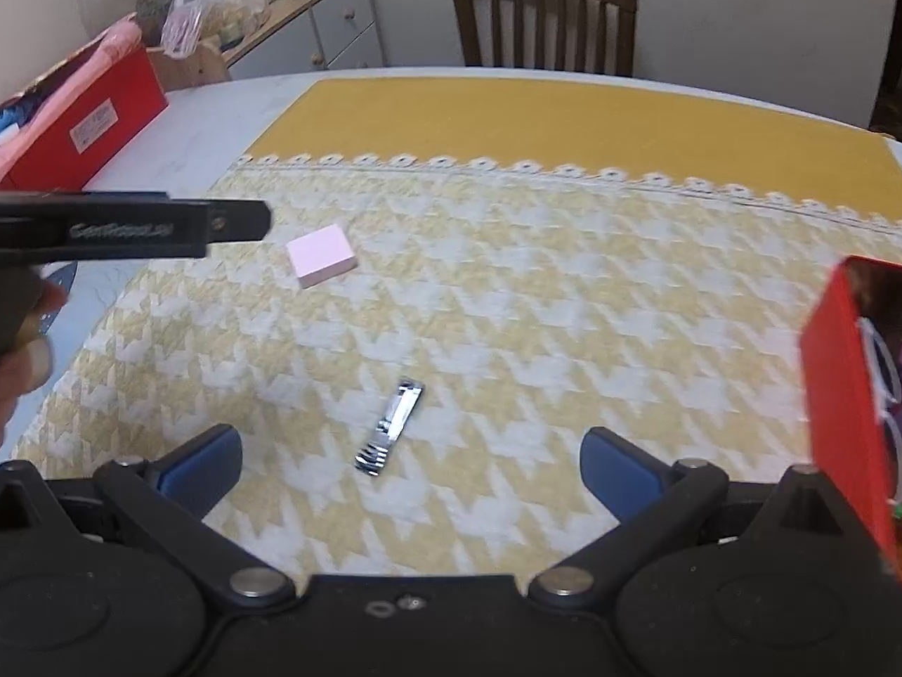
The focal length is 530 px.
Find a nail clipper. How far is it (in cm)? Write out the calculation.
Position in the image: (390, 425)
Edges: (362, 472), (417, 382)
Size in pixels = sqrt((417 - 362)^2 + (472 - 382)^2) = 105 px
Actual size: about 5.7 cm
Depth = focal length * actual size / size in pixels = 530 * 5.7 / 105 = 28.8 cm
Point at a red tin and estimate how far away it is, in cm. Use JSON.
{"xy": [846, 392], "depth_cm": 18.1}
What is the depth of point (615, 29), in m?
0.895
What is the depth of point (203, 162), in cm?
51.8
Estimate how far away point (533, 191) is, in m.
0.381
